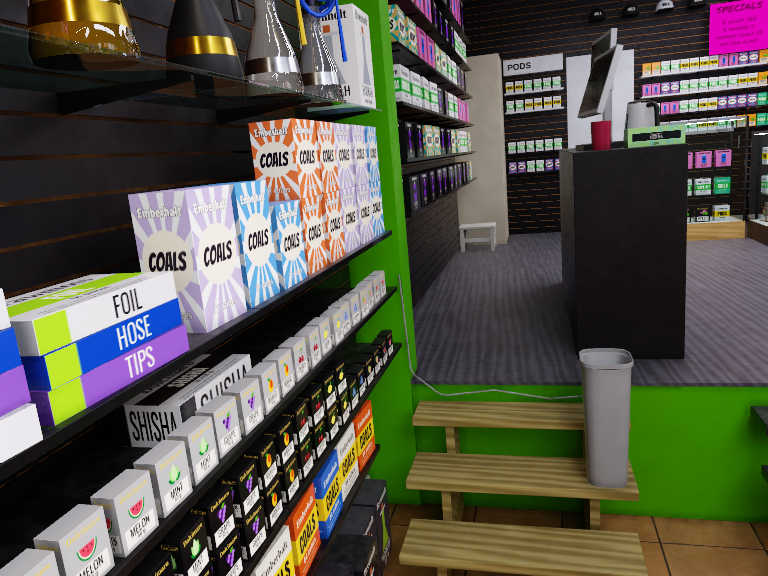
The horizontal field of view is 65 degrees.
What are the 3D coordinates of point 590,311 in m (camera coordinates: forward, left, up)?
(2.938, -1.006, -0.114)

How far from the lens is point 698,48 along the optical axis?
653.6 cm

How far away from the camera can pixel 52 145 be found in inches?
44.50

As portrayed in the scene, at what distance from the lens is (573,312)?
3212mm

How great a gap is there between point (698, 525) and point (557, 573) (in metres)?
0.889

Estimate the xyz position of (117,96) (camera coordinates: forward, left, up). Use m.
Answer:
(1.110, 0.491, 0.352)

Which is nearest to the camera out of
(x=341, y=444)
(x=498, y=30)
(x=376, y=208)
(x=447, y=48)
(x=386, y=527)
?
(x=341, y=444)

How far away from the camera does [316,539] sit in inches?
61.88

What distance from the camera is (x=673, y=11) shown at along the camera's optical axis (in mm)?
6514

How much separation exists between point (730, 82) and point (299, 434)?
6.826 m

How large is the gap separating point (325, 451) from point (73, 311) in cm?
97.2

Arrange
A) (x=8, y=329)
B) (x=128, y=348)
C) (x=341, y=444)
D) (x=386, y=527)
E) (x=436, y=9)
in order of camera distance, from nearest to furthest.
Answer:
(x=8, y=329)
(x=128, y=348)
(x=341, y=444)
(x=386, y=527)
(x=436, y=9)

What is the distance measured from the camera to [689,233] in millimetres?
5941

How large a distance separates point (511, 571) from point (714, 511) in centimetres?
109.9

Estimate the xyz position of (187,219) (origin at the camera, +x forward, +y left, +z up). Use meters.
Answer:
(1.061, 0.346, 0.120)

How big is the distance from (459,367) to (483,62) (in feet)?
14.501

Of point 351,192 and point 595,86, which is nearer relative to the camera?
point 351,192

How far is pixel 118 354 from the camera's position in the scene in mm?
848

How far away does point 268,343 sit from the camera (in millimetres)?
1816

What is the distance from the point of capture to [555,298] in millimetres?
4220

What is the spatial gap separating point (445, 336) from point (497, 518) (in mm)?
1080

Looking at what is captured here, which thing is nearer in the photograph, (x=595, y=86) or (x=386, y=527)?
(x=386, y=527)

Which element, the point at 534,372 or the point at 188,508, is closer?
the point at 188,508
